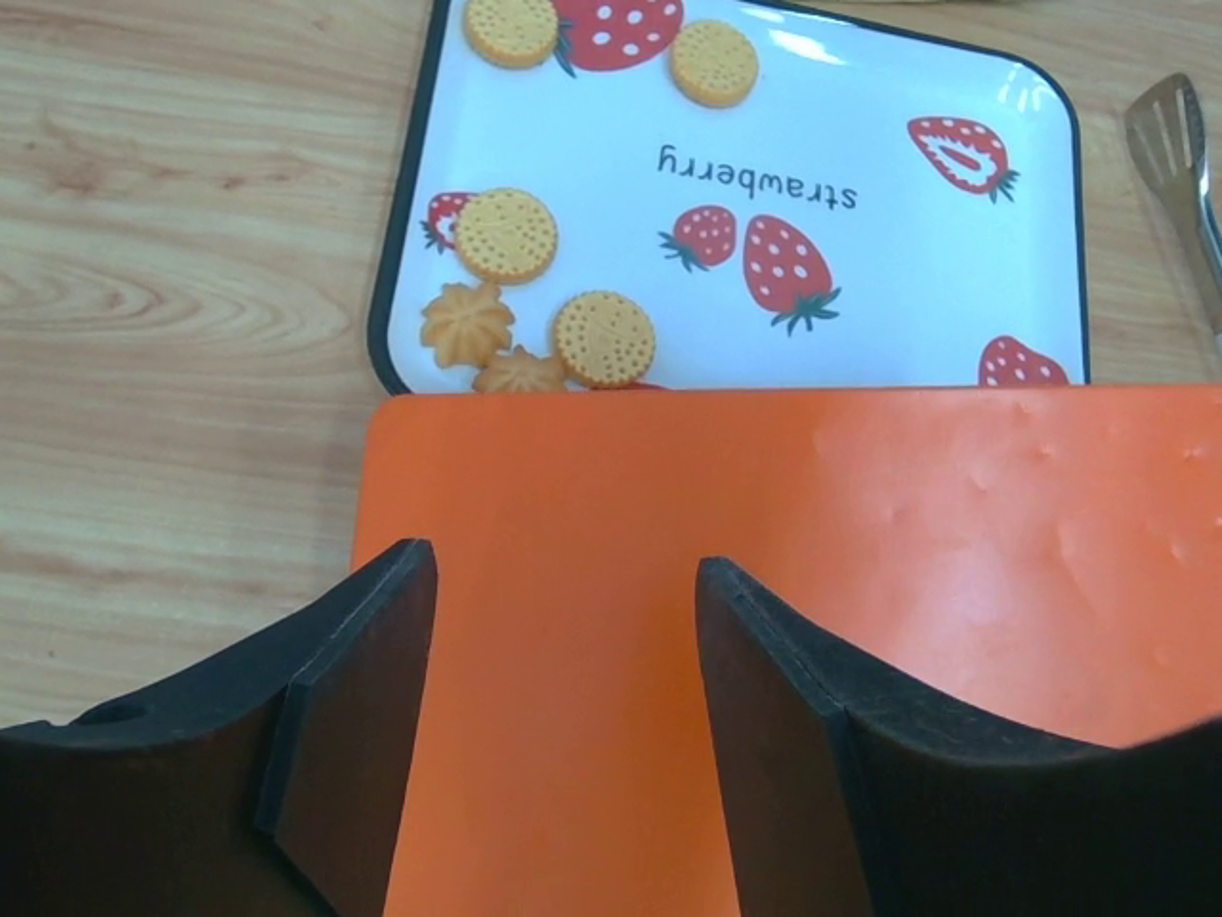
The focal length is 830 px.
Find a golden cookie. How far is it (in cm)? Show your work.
Position in the image: (505, 234)
Endpoints: (455, 236), (556, 236)
Size in pixels = 556 − 455 = 101 px
Actual size ≈ 4.8 cm
Depth = focal length × actual size ÷ size in pixels = 830 × 4.8 ÷ 101 = 39.4 cm
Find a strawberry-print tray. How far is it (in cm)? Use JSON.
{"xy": [831, 224], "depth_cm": 42.8}
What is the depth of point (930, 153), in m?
0.447
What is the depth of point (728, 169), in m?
0.426
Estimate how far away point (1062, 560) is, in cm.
22.0
